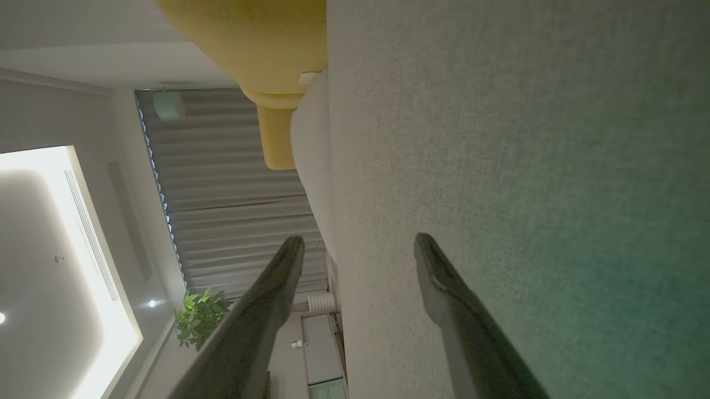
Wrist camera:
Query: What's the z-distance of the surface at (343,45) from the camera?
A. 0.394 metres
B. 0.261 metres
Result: B. 0.261 metres
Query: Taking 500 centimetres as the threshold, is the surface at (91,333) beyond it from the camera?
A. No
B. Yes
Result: A. No
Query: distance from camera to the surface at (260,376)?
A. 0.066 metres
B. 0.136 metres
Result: A. 0.066 metres
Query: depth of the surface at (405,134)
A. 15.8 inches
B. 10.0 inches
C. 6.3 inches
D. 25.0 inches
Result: C. 6.3 inches
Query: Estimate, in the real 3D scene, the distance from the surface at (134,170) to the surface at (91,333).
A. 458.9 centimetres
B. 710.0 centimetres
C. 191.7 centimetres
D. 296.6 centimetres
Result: C. 191.7 centimetres
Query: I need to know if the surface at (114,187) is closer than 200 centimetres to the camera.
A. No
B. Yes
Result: A. No
